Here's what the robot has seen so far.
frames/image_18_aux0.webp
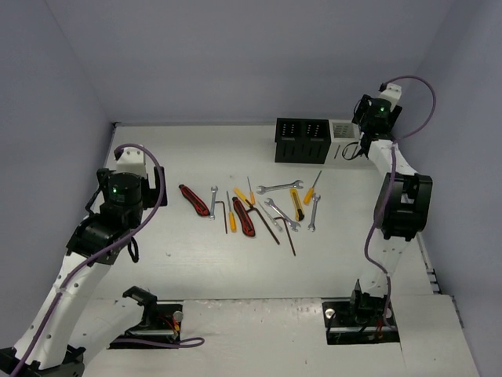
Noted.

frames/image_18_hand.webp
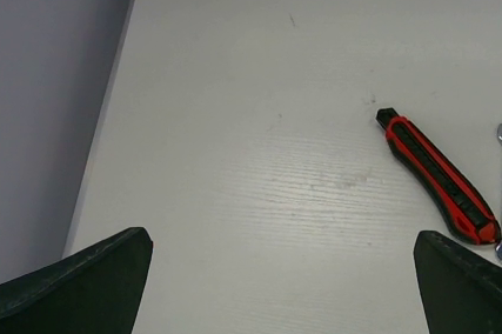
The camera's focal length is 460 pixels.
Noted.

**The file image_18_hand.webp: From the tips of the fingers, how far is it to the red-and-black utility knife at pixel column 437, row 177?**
29.4 cm.

